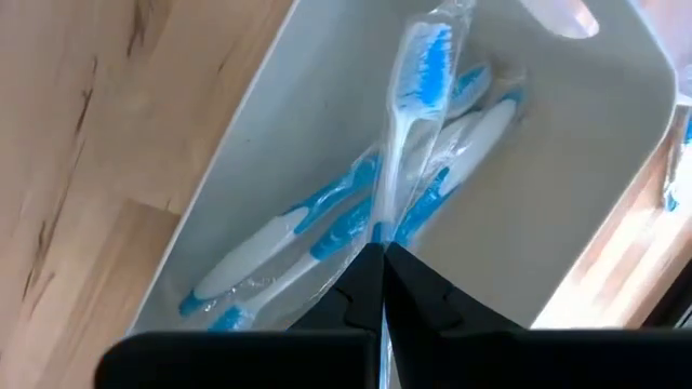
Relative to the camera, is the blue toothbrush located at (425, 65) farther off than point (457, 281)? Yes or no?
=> No.
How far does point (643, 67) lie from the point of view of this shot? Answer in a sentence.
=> The depth of point (643, 67) is 5.1 inches.
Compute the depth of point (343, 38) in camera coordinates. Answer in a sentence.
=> Relative to the camera, point (343, 38) sits at a depth of 6.2 inches.
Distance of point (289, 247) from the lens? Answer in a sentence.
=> The z-distance from the camera to point (289, 247) is 6.3 inches.
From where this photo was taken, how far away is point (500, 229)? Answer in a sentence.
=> Along the camera's viewing axis, point (500, 229) is 6.5 inches out.
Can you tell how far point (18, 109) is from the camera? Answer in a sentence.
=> The camera depth at point (18, 109) is 5.0 inches.
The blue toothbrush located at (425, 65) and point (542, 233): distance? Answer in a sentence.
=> Point (542, 233) lies at a distance from the blue toothbrush located at (425, 65) of about 3.5 inches.
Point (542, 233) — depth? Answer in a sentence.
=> The range from the camera to point (542, 233) is 5.9 inches.
